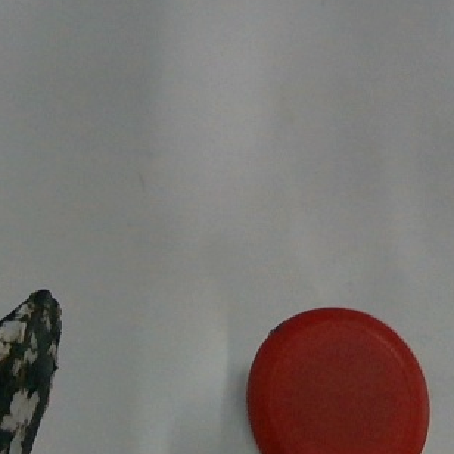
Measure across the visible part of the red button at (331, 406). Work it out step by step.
Physical span ≈ 3.9 cm
Endpoints: (246, 406), (429, 406)
Apparent span = 429 − 246 = 183 px
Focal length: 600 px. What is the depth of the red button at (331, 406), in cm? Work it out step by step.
Distance from the camera = focal length × physical span / apparent span = 600 × 3.9 / 183 = 12.8 cm
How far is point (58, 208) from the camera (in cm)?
22.7
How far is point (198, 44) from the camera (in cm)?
26.4
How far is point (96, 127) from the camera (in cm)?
24.3
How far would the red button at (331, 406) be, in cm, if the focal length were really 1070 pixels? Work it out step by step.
Distance from the camera = focal length × physical span / apparent span = 1070 × 3.9 / 183 = 22.8 cm
